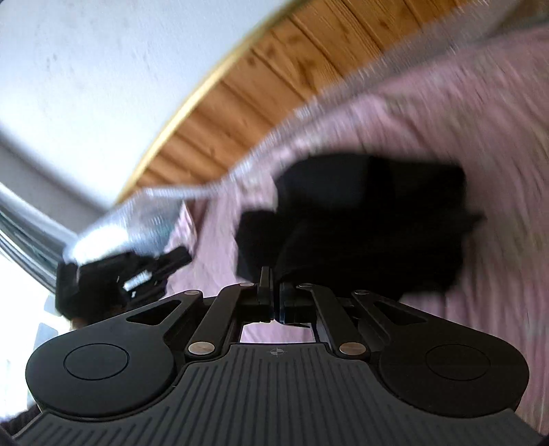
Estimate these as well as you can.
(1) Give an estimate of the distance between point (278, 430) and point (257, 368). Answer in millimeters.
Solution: 18 millimeters.
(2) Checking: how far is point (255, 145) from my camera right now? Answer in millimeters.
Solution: 542 millimeters.
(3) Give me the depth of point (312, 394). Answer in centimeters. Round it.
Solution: 4 centimeters.
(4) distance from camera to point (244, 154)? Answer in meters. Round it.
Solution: 0.57 meters.
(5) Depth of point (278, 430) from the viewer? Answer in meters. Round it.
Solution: 0.04 meters.
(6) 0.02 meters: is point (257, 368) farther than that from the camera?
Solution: Yep.
